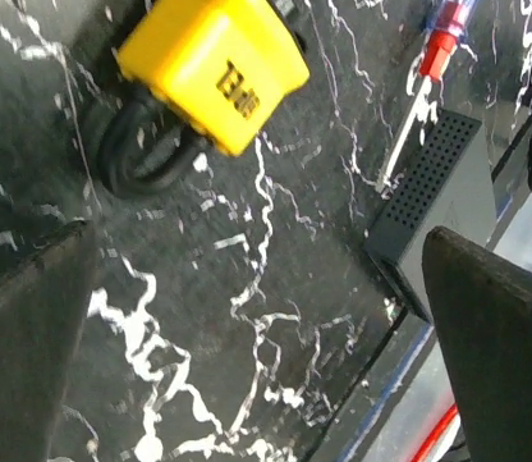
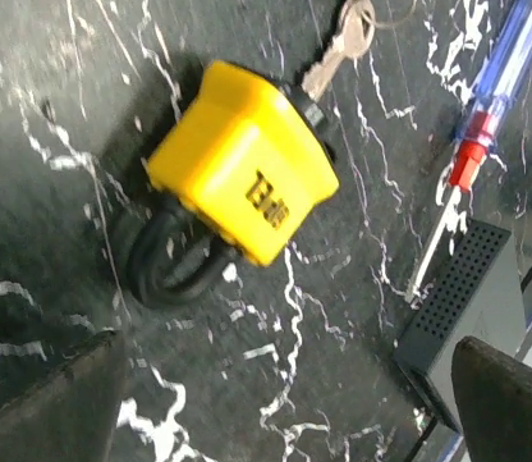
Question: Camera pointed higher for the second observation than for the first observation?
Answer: yes

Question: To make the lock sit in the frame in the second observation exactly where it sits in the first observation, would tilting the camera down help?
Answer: yes

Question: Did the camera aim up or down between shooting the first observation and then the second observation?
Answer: up

